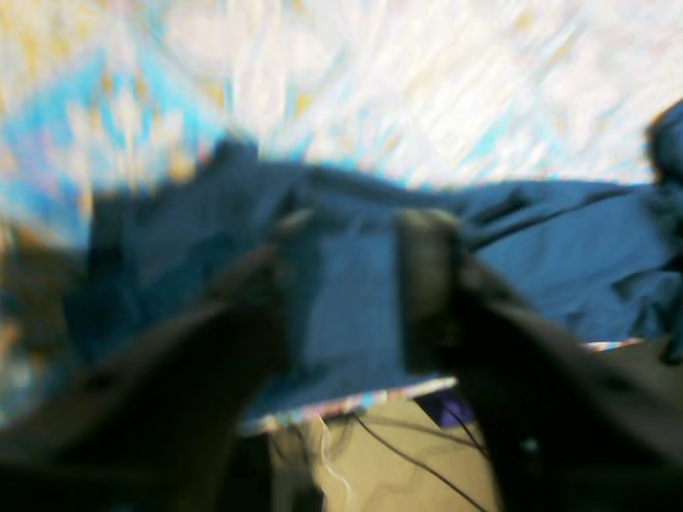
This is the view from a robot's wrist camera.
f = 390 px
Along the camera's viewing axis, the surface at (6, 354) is 7.0 in out.
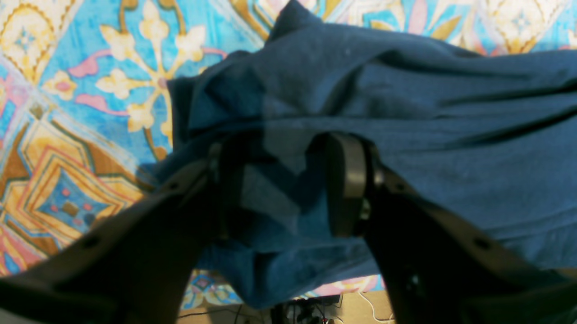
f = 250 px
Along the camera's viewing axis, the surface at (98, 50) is 4.3 in out.
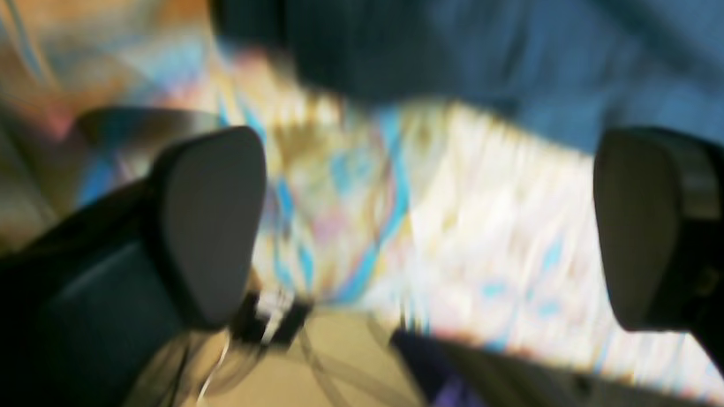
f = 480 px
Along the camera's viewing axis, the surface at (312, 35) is 5.2 in out.
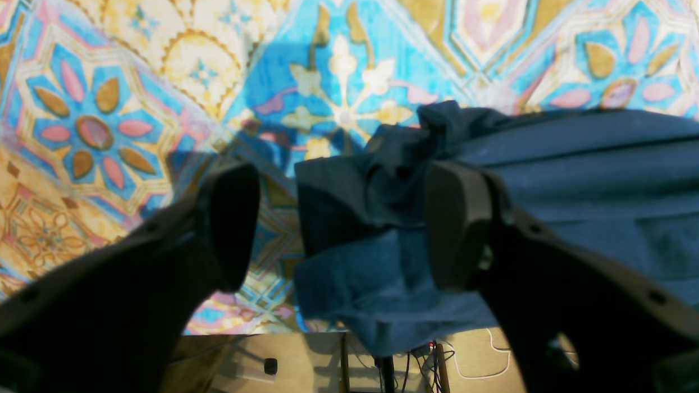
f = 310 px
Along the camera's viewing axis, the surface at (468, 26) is 4.8 in out.
